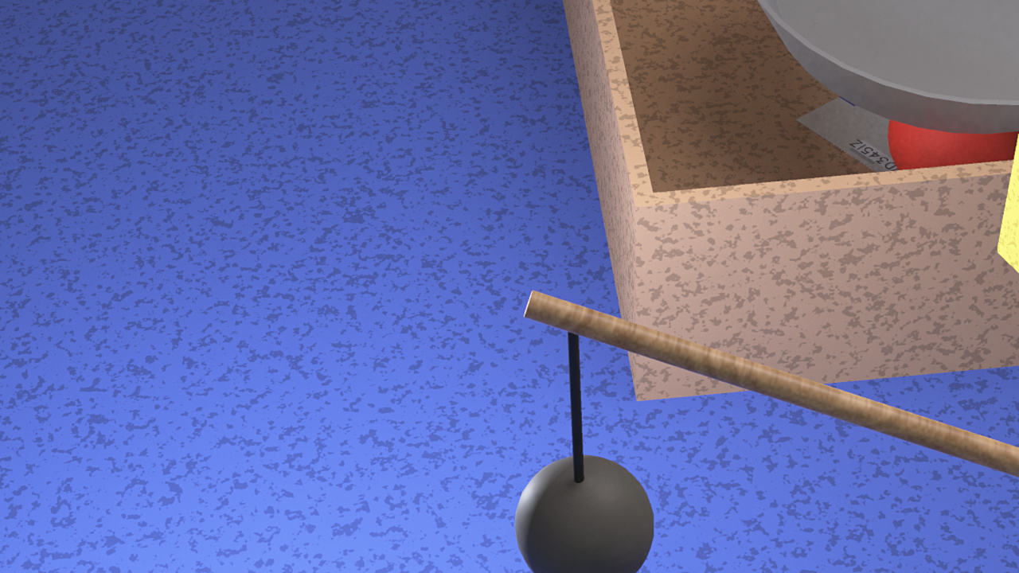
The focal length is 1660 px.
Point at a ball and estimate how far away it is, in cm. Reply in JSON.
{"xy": [584, 520], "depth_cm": 32.3}
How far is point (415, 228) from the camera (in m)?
0.900
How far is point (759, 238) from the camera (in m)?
0.732
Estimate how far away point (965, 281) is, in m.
0.759
